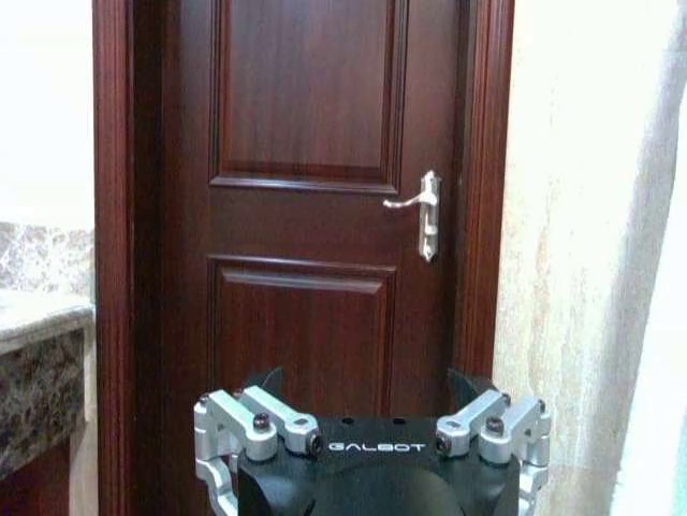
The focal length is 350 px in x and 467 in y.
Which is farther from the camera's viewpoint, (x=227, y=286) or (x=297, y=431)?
(x=227, y=286)

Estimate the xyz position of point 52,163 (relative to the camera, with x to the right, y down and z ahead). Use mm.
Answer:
(-616, -156, 722)

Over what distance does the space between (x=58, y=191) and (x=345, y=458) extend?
860 millimetres

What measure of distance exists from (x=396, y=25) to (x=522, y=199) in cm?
37.5

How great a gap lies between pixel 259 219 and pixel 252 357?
0.782ft

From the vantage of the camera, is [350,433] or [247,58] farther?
[247,58]

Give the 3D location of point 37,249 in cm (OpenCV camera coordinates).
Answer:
(-63.8, -2.1, 71.2)

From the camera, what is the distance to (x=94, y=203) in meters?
0.70

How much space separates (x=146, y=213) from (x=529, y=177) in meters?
0.78

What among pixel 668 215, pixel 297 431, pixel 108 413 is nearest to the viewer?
pixel 297 431

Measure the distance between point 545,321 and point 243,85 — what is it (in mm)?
723

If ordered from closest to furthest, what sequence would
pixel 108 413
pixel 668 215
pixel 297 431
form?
1. pixel 297 431
2. pixel 668 215
3. pixel 108 413

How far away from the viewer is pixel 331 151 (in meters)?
0.77

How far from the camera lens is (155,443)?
809 mm

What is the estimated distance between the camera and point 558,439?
0.65 meters

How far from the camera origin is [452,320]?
0.70 meters

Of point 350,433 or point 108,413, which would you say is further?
point 108,413

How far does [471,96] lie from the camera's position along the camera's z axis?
25.76 inches

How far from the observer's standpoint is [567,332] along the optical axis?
2.114 ft

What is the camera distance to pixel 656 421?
626 mm

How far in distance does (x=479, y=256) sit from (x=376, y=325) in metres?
0.25

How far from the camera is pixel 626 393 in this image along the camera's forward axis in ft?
2.07

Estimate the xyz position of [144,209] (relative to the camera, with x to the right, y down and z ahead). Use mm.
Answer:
(-435, -87, 742)
